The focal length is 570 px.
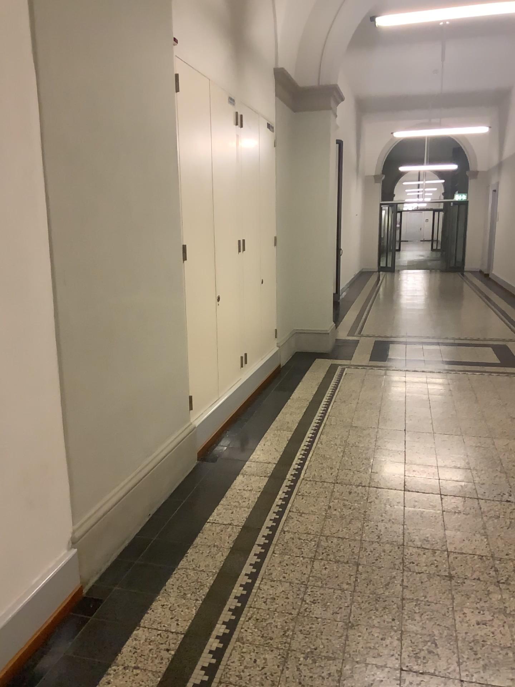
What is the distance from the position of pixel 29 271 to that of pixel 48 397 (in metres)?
0.49

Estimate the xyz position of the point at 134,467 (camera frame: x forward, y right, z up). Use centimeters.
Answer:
(298, -64, -68)

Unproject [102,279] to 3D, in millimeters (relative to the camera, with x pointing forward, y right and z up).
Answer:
(2566, -695, 256)

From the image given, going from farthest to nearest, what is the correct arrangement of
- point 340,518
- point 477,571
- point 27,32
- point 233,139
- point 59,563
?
1. point 233,139
2. point 340,518
3. point 477,571
4. point 59,563
5. point 27,32

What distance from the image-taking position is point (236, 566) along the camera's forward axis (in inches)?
103

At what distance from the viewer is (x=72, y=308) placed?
234cm

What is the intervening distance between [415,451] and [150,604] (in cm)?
216

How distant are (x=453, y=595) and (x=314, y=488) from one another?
111 cm

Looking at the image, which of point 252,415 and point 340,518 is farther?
point 252,415

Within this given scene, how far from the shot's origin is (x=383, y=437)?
4.11 meters

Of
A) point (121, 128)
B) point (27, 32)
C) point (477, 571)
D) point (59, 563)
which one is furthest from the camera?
point (121, 128)

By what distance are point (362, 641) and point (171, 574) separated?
2.91 feet

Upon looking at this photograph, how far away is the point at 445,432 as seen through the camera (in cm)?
416

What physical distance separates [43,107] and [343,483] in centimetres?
253

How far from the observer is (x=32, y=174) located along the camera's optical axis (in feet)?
6.61

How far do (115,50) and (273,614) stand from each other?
8.35 ft

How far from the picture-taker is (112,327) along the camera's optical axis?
268 cm

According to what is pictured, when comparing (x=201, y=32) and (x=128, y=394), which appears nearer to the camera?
(x=128, y=394)

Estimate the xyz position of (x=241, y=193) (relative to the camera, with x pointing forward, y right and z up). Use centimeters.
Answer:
(468, -12, 117)

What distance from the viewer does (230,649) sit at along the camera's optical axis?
6.90 ft

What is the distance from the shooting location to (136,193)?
2885 millimetres

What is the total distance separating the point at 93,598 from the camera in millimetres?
2412

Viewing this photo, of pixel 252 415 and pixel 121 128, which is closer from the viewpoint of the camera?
pixel 121 128
